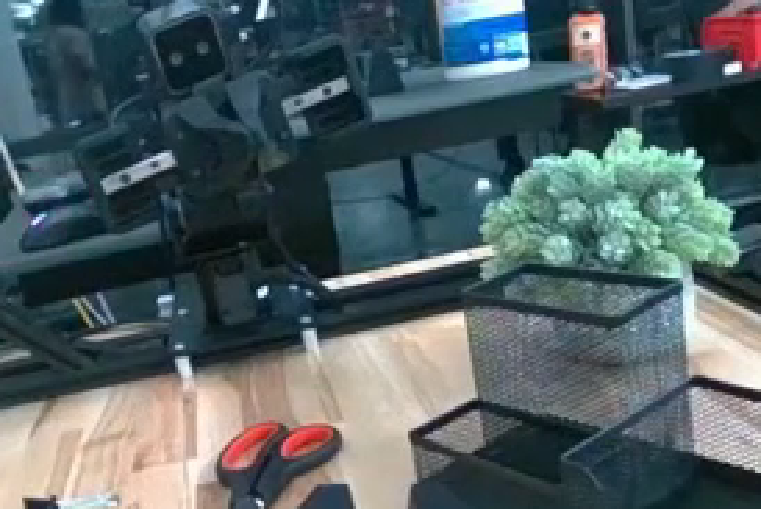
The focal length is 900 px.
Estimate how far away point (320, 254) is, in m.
1.100
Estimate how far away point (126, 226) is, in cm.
60.1
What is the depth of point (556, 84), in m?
1.041
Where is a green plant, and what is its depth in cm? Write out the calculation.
Location: (612, 209)
Edges: (496, 200), (723, 204)
Span in pixels = sqrt((723 - 496)^2 + (204 - 200)^2) = 227 px
Actual span: about 13.9 cm
Depth = focal length * actual span / span in pixels = 900 * 13.9 / 227 = 55.1 cm
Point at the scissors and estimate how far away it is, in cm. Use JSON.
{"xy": [273, 449], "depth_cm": 55.6}
